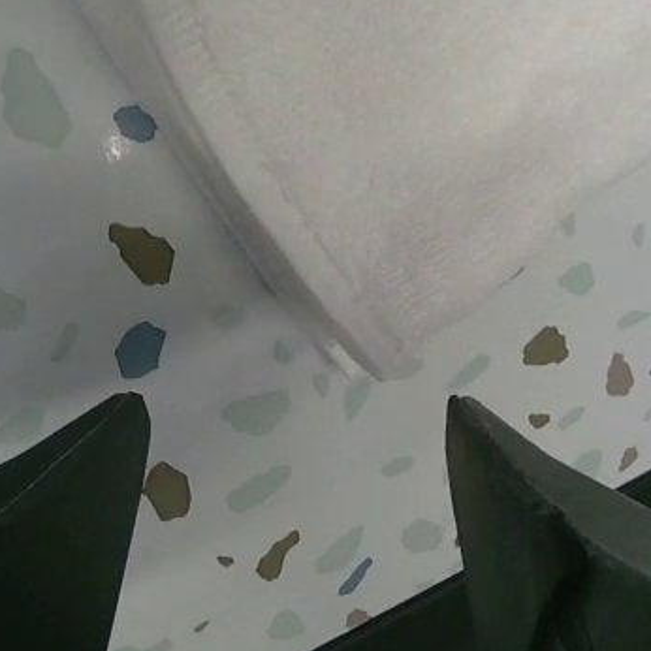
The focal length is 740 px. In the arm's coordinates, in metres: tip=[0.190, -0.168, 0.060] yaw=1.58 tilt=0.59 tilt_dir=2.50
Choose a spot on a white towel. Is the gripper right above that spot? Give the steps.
White towel: pixel (571, 21)
Going straight down, the gripper lands at: (228, 313)
Offset right in the picture ≈ 0.084 m
Offset up in the picture ≈ 0.072 m
Picture right, in the arm's axes = (cos(yaw), sin(yaw)) = (cos(1.58), sin(1.58)) = (-0.009, 1.000)
Picture up, in the arm's axes = (-sin(yaw), cos(yaw)) = (-1.000, -0.009)
Move = offset right · picture right + offset up · picture up = 0.084 · (-0.009, 1.000) + 0.072 · (-1.000, -0.009) = (-0.073, 0.083) m
Goal = tip + move = (0.190, -0.168) + (-0.073, 0.083) = (0.117, -0.085) m
Length of the move = √((-0.073)² + 0.083²) = 0.111 m
Lined up (within 0.02 m)? 0.111 ≥ 0.02, so no
